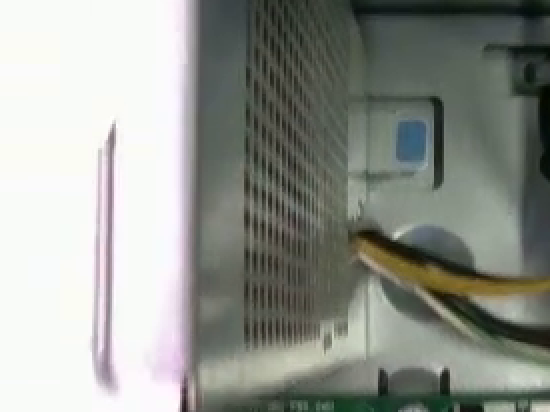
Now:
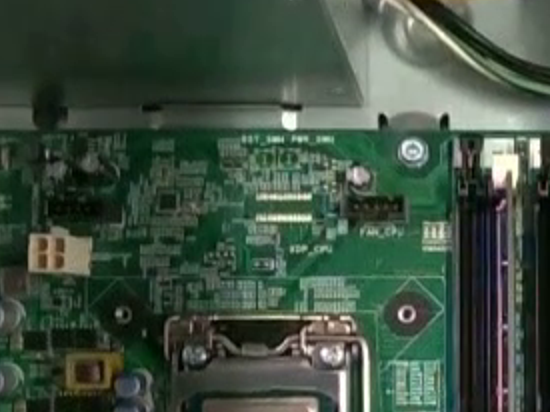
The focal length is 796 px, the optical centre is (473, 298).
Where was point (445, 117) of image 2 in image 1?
[445, 373]
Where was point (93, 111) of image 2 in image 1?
hidden
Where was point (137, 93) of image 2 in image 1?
hidden
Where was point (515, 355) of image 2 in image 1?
out of view
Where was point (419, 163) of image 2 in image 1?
out of view
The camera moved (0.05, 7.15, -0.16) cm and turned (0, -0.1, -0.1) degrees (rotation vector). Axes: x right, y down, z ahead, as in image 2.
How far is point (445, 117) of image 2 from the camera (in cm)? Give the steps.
In image 1: (445, 373)
Lens distortion: small
Corrected for the turn = (445, 373) rotated by (0, 0.1, 0.1) degrees = (446, 373)
Disparity in y = 373 - 117 = 256 px
Pixels from centre = 373 - 298 = 75 px
Depth = (focal length × move down - pixels from centre × move ahead) / disparity = (796 × 7.15 - 75 × (-0.16)) / 256 = (5691.4 - (-12)) / 256 = 5703.4 / 256 = 22.3 cm
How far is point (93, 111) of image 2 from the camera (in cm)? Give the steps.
In image 1: hidden, so can't triangulate
Depth ≈ 22.0 cm
